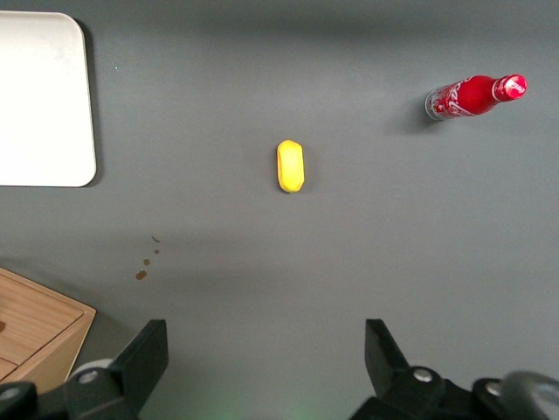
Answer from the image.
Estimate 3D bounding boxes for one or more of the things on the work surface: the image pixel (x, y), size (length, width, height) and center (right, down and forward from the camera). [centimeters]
- red bottle: [473, 95], [4.7, 4.3, 18.0], [25.2, -15.1, 45.5] cm

